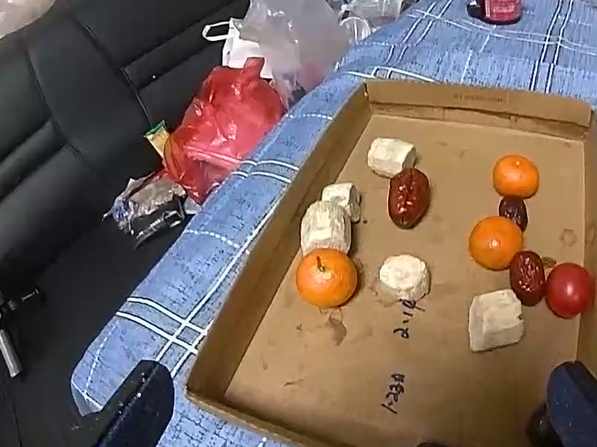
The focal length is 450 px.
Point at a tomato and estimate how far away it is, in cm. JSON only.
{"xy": [571, 286], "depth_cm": 23.5}
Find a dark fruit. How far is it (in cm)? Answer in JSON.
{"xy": [527, 270], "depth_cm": 24.7}
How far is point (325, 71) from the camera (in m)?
0.837
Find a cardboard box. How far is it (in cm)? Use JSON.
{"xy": [303, 375], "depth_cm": 24.8}
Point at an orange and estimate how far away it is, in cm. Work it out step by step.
Location: (494, 240)
Edges: (477, 263), (510, 221)
Apparent size = sqrt((510 - 477)^2 + (263 - 221)^2) = 53 px
Real size ≈ 3.3 cm
Distance from the camera = focal length * real size / apparent size = 450 * 3.3 / 53 = 28.0 cm
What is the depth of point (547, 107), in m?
0.336
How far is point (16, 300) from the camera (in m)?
0.708
